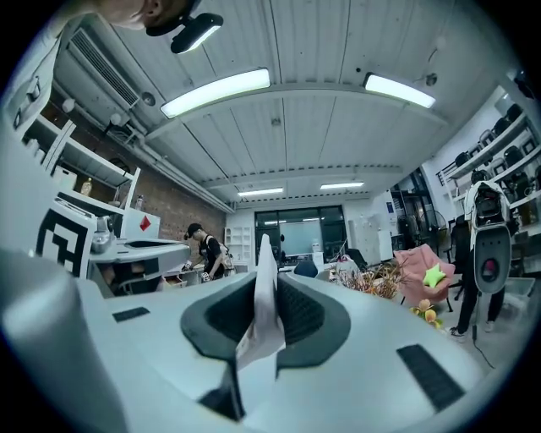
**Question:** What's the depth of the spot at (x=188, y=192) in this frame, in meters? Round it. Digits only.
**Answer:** 2.9

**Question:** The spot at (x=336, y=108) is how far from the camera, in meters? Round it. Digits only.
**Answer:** 1.4

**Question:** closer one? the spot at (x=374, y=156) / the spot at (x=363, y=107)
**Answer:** spot at (x=363, y=107)

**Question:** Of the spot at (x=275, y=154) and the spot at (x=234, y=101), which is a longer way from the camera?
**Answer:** spot at (x=275, y=154)

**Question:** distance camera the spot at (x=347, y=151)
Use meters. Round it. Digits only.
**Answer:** 2.3

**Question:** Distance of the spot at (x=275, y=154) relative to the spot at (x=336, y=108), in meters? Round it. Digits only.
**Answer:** 1.4

